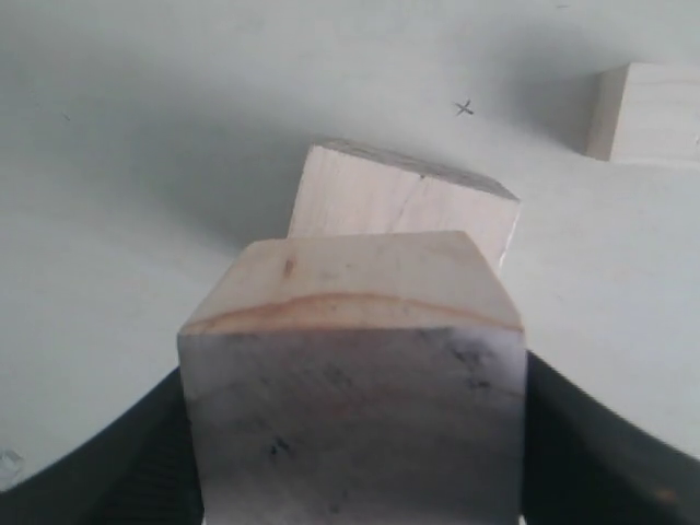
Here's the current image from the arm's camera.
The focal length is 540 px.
Query: I'd like to know which is nearer the camera: the pale cube @ [646, 108] or the held cube @ [350, 384].
Result: held cube
Query: Estimate the distance from the camera to point [492, 346]. Report lengths in millimeters. Leave out the unit.
Result: 87
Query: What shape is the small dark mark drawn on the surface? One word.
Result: Cross
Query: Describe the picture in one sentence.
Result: A gripper with dark fingers holds a wooden block above a pale surface, where two more wooden blocks are resting.
